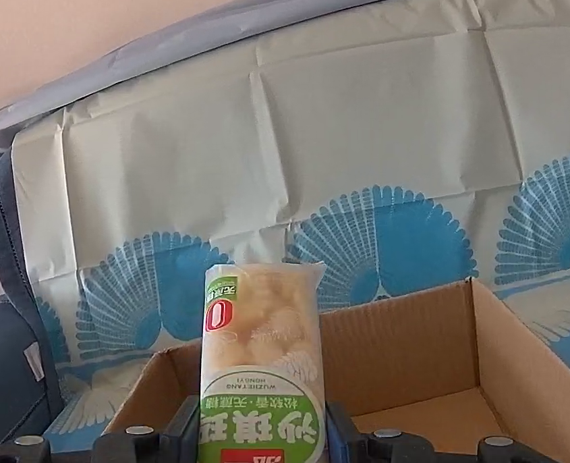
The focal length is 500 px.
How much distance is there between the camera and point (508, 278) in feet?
2.07

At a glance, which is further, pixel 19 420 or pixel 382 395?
pixel 19 420

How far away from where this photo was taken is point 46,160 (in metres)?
0.70

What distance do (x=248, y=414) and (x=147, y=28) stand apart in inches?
33.00

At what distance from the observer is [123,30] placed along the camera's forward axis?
0.82m

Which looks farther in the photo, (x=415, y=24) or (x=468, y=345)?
(x=415, y=24)

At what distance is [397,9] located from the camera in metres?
0.65

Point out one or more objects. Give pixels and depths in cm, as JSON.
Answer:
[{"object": "cardboard box", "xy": [506, 353], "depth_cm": 32.9}]

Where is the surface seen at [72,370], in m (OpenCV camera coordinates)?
(-0.317, 0.202, 0.684)

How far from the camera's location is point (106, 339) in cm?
67.2

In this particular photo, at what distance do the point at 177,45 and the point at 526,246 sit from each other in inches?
22.08

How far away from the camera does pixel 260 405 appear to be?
120mm

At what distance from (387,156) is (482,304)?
1.029 feet

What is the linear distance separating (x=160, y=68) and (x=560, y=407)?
65.4 cm

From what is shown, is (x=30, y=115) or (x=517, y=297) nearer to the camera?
(x=517, y=297)

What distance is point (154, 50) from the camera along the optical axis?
69.7cm

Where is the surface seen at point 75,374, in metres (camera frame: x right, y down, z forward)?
(-0.312, 0.208, 0.684)

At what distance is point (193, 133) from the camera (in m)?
0.68
